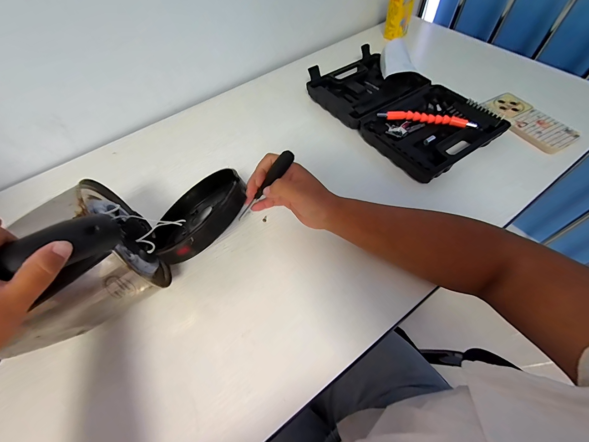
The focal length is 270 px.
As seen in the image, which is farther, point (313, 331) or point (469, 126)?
point (469, 126)

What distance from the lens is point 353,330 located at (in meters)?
0.34

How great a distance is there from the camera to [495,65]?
2.489 ft

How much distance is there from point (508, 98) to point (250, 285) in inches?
24.76

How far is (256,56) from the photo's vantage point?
113.8cm

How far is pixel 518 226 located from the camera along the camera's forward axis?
1091 mm

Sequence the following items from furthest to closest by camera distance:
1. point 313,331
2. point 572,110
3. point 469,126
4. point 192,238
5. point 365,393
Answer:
1. point 572,110
2. point 469,126
3. point 365,393
4. point 313,331
5. point 192,238

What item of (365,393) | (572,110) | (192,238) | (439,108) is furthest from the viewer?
(572,110)

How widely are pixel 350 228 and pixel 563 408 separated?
22.6 centimetres

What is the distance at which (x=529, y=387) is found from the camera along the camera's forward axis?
20.6 centimetres

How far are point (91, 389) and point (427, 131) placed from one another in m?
0.65

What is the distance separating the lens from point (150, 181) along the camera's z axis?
49.6 centimetres

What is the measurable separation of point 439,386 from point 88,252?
51.8 centimetres

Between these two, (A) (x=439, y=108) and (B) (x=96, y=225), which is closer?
(B) (x=96, y=225)

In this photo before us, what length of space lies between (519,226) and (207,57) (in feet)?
4.78

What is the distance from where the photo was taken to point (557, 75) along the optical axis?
25.46 inches

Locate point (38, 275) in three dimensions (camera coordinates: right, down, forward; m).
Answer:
(-0.183, 0.039, 0.191)

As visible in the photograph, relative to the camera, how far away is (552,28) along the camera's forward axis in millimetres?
765

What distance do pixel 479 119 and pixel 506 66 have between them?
41.0 centimetres

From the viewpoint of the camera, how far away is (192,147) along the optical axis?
1.815ft

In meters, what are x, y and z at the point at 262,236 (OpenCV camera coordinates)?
(-0.049, 0.024, 0.420)

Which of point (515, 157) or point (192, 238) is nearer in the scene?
point (192, 238)

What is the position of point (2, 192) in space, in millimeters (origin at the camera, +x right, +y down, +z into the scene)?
(-541, -52, 497)
